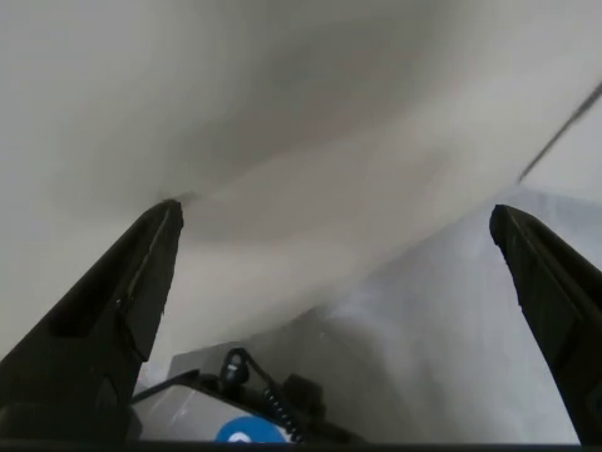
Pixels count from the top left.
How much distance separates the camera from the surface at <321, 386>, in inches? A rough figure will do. 28 inches, roughly.
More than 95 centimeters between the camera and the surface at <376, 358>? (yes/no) no
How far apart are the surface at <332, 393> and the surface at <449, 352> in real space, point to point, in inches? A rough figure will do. About 8 inches.
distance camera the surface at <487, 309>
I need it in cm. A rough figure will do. About 64 centimeters.
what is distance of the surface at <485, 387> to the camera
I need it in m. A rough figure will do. Roughly 0.63 meters from the viewpoint.
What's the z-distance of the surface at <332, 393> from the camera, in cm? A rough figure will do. It's 69 centimeters away.
